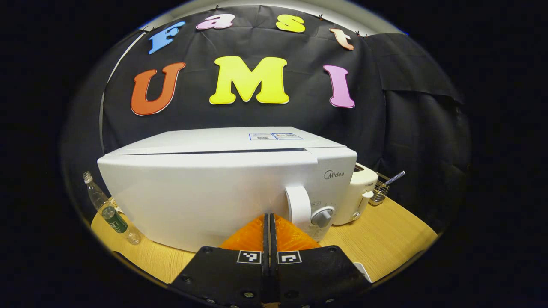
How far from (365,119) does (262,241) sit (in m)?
0.832

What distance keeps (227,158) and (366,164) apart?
85.8cm

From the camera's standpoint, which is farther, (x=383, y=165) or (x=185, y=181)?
(x=383, y=165)

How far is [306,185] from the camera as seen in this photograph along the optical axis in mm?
145

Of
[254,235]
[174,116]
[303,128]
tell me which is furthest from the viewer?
[303,128]

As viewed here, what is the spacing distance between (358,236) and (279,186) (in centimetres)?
29.3

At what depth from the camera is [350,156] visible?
15.0 cm

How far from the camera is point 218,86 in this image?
47.3 centimetres

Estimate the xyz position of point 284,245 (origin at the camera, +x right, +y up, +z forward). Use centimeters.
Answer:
(0.9, -7.5, 8.2)

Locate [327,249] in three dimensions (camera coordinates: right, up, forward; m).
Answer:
(0.036, -0.069, 0.064)

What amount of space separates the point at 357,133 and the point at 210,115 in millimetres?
742

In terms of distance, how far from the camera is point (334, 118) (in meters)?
0.614

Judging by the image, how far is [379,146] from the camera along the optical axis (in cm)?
68.3

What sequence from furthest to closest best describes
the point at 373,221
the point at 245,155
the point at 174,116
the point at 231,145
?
the point at 174,116
the point at 373,221
the point at 231,145
the point at 245,155

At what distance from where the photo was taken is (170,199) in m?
0.116

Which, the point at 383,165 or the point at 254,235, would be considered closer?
the point at 254,235

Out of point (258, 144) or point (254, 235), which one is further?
point (258, 144)

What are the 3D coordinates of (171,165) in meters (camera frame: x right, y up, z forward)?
(-0.098, -0.011, 0.107)

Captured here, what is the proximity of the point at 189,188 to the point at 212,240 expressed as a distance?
0.346 feet

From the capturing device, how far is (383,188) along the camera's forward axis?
338 millimetres

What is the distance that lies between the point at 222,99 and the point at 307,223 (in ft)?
1.832

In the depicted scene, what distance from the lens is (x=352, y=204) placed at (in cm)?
24.7

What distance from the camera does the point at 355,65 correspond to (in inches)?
21.41
